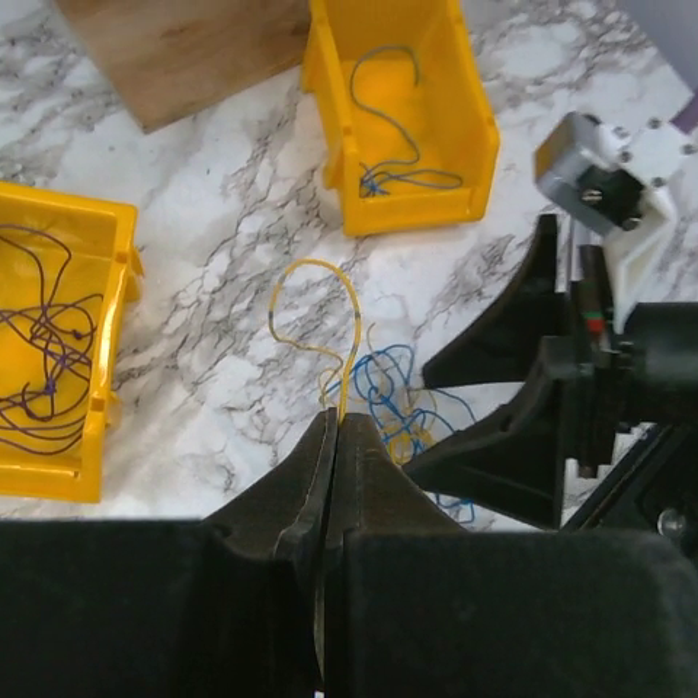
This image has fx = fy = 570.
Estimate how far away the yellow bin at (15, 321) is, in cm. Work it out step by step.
Real span ≈ 18.0 cm
Edge pixels: (4, 493), (24, 187)
Span in pixels = √((24 - 4)² + (493 - 187)²) = 307 px
Distance = focal length · real span / span in pixels = 570 · 18.0 / 307 = 33.4 cm
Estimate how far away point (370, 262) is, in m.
0.46
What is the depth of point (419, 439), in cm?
44.3
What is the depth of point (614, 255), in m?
0.22
